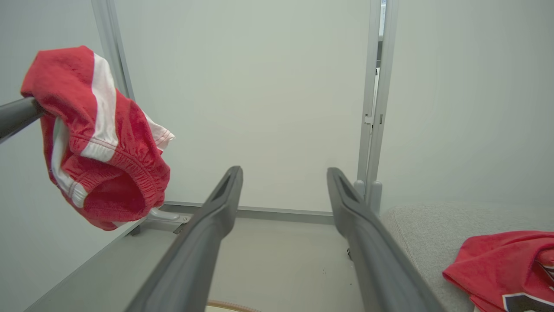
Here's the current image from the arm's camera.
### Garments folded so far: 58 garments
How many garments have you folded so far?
58 garments

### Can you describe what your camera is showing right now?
Two grey gripper fingers point into a pale-walled area, with a red and white piece of fabric held up on the left and more red fabric lying on a light grey surface on the right.

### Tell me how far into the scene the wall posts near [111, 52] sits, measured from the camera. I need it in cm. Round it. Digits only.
78

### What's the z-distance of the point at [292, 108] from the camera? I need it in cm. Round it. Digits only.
81

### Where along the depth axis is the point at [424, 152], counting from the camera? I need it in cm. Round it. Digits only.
76

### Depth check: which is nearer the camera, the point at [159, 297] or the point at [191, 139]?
point at [159, 297]

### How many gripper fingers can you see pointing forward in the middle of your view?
Two fingers

